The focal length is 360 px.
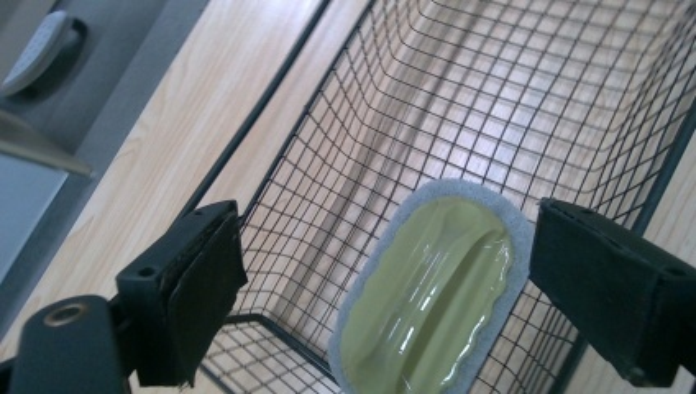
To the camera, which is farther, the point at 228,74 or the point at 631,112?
the point at 228,74

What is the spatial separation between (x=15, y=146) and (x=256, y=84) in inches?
45.97

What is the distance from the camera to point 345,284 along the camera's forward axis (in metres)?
0.23

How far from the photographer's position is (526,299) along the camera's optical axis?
0.20 meters

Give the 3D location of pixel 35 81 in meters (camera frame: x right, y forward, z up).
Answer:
(-1.298, 1.467, 0.481)

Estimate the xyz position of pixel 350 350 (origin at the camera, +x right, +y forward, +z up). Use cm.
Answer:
(0.1, 18.6, -8.0)

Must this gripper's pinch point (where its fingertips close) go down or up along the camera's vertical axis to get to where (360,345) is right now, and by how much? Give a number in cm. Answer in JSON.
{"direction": "down", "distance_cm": 6.8}

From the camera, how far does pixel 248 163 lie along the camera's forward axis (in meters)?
0.28

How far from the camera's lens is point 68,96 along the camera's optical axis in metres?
1.37

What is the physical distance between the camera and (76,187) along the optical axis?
1.19 meters

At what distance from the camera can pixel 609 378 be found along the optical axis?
0.18 m

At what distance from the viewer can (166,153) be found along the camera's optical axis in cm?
31.3

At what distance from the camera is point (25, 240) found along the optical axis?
1.13 m

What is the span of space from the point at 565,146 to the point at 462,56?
9.0 cm

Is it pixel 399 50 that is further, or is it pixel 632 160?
pixel 399 50

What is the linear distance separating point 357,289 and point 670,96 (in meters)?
0.21

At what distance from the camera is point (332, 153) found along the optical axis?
25.5 centimetres

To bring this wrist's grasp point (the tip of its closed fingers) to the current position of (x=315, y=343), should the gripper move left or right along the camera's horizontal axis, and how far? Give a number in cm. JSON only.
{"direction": "left", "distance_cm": 3.0}

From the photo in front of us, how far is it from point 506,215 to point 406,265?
0.06 meters

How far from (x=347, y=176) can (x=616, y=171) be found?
0.518ft

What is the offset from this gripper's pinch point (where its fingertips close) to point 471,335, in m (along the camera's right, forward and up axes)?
(0.050, 0.056, -0.059)

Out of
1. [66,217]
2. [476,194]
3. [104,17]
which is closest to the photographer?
[476,194]

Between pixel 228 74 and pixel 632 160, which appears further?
pixel 228 74

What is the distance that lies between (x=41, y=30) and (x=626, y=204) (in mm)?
1879

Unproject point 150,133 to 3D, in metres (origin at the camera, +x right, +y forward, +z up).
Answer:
(-0.182, 0.326, 0.058)

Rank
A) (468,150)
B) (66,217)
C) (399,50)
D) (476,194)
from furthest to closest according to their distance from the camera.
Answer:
1. (66,217)
2. (399,50)
3. (468,150)
4. (476,194)

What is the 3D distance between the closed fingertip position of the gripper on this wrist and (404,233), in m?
0.08
